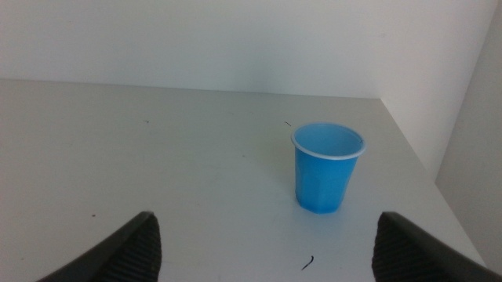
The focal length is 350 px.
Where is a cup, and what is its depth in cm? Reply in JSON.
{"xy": [328, 168], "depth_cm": 32.6}
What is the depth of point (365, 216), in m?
0.37
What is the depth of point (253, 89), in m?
0.64
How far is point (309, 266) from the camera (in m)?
0.31
